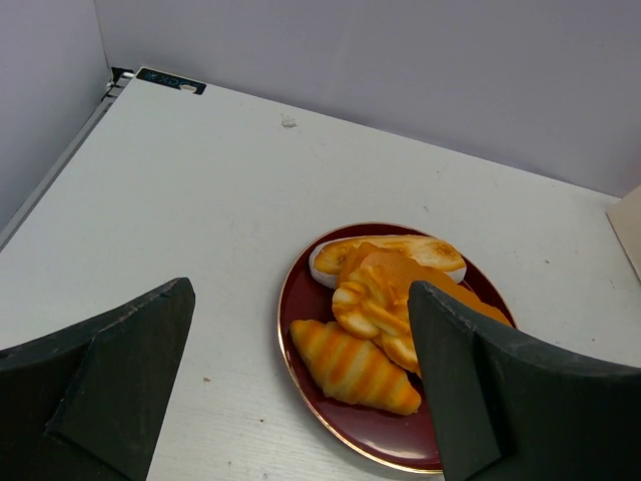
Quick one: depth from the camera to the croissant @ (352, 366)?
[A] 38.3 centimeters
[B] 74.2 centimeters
[A] 38.3 centimeters
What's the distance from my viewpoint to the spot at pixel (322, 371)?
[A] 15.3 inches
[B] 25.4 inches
[A] 15.3 inches
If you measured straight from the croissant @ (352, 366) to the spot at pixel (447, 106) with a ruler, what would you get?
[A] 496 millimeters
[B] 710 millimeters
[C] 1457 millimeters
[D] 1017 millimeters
[A] 496 millimeters
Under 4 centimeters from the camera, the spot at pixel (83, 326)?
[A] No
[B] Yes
[A] No
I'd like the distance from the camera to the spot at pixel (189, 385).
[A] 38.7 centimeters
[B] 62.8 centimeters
[A] 38.7 centimeters
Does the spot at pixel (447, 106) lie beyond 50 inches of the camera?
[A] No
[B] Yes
[A] No
